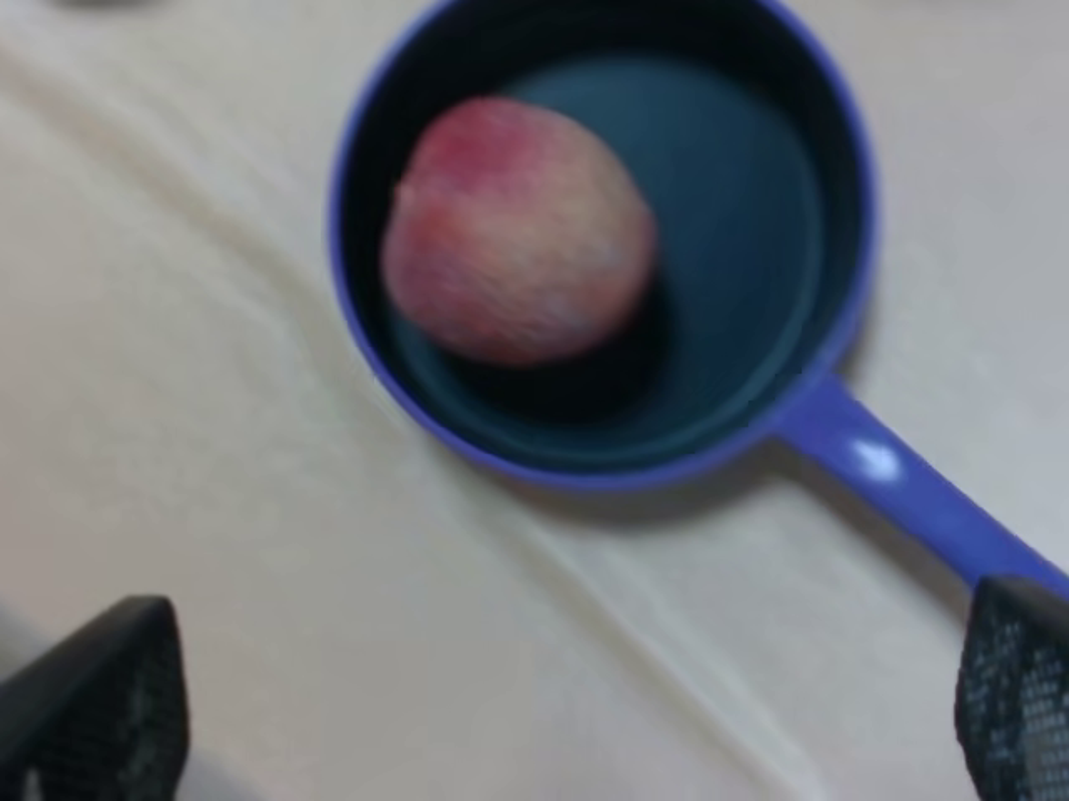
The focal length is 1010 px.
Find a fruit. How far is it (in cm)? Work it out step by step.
Pixel: (515, 227)
Opposite edges: (400, 181), (640, 295)
Apparent size = √((640 - 400)² + (295 - 181)²) = 266 px
Real size ≈ 6.8 cm
Depth = focal length × real size / apparent size = 1010 × 6.8 / 266 = 25.8 cm
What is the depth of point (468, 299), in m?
0.247
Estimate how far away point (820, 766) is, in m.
0.306
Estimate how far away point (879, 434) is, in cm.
26.8
